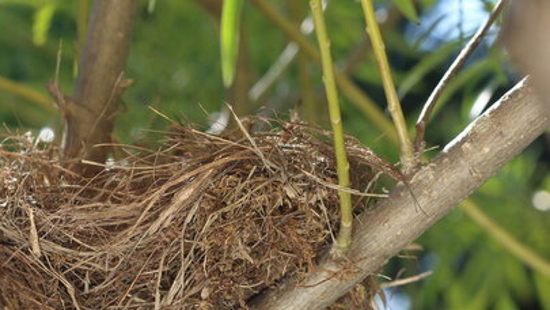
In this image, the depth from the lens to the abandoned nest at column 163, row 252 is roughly 50cm.
